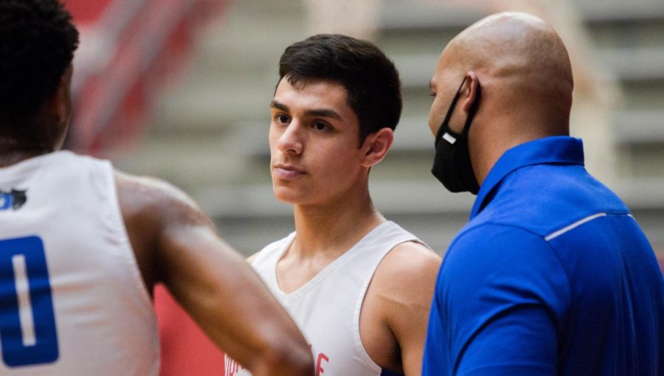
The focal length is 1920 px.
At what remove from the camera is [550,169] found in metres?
4.74

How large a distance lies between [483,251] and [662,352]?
32.3 inches

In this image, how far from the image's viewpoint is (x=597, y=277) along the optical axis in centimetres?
437

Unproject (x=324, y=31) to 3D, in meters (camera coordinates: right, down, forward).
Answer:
(-0.07, -1.41, 17.34)

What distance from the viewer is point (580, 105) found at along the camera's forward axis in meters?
16.6

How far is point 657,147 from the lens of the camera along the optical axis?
59.4ft

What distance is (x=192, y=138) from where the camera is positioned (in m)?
20.5

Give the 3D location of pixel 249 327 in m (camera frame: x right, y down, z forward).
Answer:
(-0.17, 0.29, 3.94)

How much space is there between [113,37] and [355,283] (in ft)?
43.0

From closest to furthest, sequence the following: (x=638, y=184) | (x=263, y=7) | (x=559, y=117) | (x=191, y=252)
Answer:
1. (x=191, y=252)
2. (x=559, y=117)
3. (x=638, y=184)
4. (x=263, y=7)

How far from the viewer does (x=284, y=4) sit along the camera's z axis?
20.8 meters

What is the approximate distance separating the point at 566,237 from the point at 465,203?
13.6 meters

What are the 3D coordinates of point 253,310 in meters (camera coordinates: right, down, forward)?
(-0.16, 0.25, 3.96)

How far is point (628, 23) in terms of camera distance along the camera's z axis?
742 inches

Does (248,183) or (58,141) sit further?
(248,183)

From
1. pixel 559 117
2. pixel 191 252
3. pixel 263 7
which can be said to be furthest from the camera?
pixel 263 7

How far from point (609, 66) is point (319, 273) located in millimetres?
12244

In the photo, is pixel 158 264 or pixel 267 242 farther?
pixel 267 242

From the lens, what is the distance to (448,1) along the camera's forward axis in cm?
1808

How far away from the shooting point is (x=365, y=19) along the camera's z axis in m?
17.8

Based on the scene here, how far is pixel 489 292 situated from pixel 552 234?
0.28 metres

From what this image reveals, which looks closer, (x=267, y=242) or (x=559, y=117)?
(x=559, y=117)

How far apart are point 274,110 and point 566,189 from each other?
2.02 meters
